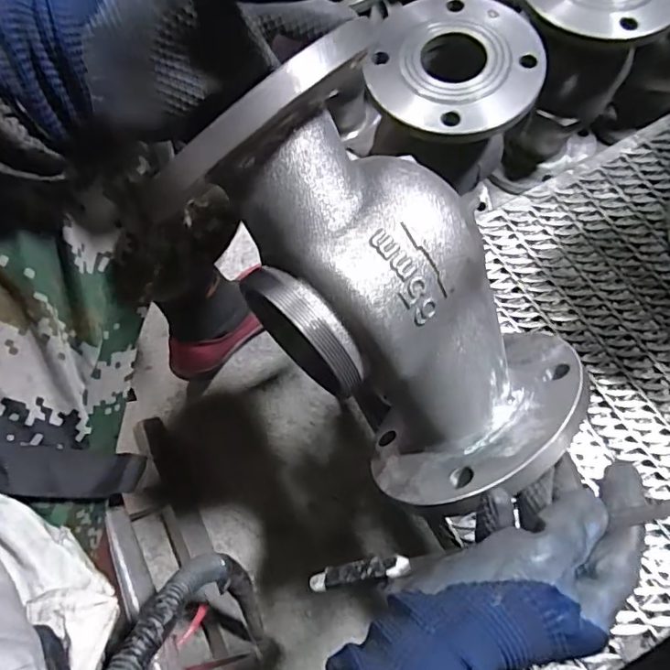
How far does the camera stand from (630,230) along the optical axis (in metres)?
0.530

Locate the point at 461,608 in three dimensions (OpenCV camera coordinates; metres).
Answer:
(0.056, 0.122, 0.235)

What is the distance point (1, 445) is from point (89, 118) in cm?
20.4

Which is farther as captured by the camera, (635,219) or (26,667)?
(635,219)

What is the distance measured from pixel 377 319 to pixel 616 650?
0.331 metres

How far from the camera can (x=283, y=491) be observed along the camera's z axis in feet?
2.164

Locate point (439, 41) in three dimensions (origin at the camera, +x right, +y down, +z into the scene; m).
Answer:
(0.105, -0.294, 0.528)

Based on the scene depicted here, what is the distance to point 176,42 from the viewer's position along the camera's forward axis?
231 mm

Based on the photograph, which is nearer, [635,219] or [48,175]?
[48,175]

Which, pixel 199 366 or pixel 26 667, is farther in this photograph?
pixel 199 366

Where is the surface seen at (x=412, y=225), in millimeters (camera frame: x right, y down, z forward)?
(45, -63, 304)

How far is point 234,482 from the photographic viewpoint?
65.8 cm

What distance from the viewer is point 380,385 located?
1.191 ft

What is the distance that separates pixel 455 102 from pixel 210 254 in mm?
279

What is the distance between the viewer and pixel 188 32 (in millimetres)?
230

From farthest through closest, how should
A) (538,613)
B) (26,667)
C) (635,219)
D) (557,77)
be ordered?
(557,77), (635,219), (538,613), (26,667)

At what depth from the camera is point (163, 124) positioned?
10.14 inches

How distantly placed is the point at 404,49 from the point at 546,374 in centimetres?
36.0

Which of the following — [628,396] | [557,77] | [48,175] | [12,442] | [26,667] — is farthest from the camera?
[557,77]

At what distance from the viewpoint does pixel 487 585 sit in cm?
23.7

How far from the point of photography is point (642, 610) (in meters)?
0.411

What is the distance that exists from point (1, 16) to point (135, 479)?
32.0cm

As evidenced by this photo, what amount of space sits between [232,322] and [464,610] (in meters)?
0.451
